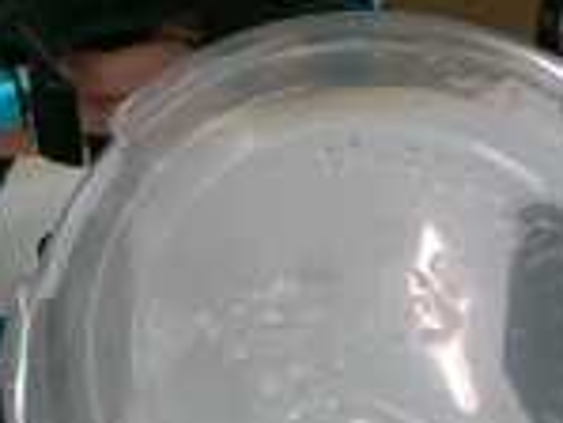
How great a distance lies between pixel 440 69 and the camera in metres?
0.08

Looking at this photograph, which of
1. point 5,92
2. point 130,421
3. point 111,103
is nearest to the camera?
point 130,421

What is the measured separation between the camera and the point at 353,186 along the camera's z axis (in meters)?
0.08

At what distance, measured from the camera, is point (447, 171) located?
8.1cm

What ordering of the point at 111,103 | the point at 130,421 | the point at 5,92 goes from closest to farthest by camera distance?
the point at 130,421 → the point at 5,92 → the point at 111,103

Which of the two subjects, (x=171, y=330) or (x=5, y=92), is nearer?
(x=171, y=330)

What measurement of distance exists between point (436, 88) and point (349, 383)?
3.0cm

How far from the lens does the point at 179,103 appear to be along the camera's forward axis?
80 millimetres

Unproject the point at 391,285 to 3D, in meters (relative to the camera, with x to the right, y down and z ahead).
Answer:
(0.010, 0.007, 0.078)

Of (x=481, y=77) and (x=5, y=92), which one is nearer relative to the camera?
(x=481, y=77)

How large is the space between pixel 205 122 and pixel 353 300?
2.2 centimetres

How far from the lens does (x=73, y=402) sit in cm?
7.3

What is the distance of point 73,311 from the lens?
76 millimetres

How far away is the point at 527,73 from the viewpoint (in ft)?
0.27

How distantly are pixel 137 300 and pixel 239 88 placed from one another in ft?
0.08

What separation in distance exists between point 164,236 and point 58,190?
1.492 ft

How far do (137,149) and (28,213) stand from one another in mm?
435

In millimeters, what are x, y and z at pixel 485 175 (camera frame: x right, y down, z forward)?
(20, -3, 81)

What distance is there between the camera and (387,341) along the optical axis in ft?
0.25

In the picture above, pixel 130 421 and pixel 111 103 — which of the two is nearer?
pixel 130 421

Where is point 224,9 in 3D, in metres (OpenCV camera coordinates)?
(-0.019, -0.067, 0.272)

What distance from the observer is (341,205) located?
0.08m
